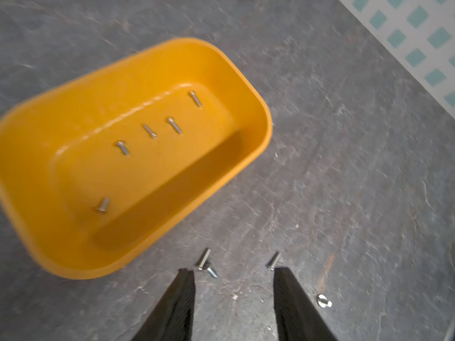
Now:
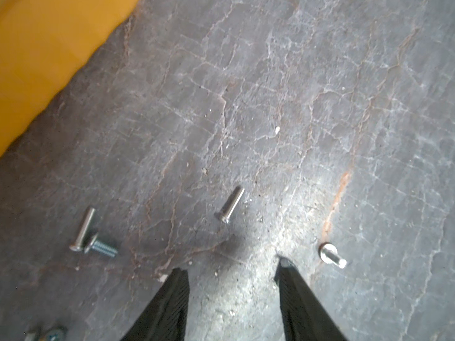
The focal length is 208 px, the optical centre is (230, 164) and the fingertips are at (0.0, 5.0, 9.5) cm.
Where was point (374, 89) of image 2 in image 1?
[343, 214]
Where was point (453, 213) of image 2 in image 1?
[390, 291]
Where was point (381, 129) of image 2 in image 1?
[348, 235]
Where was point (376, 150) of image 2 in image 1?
[346, 246]
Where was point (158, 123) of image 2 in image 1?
[242, 212]
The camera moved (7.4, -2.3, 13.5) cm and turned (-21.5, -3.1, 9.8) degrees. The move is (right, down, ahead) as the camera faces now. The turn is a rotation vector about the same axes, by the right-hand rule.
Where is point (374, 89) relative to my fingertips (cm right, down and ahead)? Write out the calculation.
Same point in image 1: (343, 214)
Lens distortion: small, but non-square pixels can throw off triangulation
Depth by eye ≈ 14.3 cm
Right of the camera ≈ 9.9 cm
Down from the camera ≈ -4.8 cm
Offset = (right, down, depth) − fingertips = (9.9, -4.8, 14.3) − (0.0, 5.0, 9.5) = (9.9, -9.8, 4.8) cm
Between the fingers? no
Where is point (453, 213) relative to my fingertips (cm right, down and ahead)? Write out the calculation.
Same point in image 1: (390, 291)
Lens distortion: small
Without the rotation = (390, 291) rotated by (21.5, 3.1, -9.8) degrees = (400, 177)
Shift in x = 400 − 453 = -53 px
Pixels from centre = 400 − 230 = 170 px
Depth = (focal length × move right − pixels from centre × move ahead) / shift = (208 × 7.4 − 170 × 13.5) / (-53) = (1539.2 − 2295) / (-53) = -755.8 / (-53) = 14.3 cm
Right of the camera ≈ 15.4 cm
Down from the camera ≈ 3.2 cm
Offset = (right, down, depth) − fingertips = (15.4, 3.2, 14.3) − (0.0, 5.0, 9.5) = (15.4, -1.8, 4.8) cm
Between the fingers? no
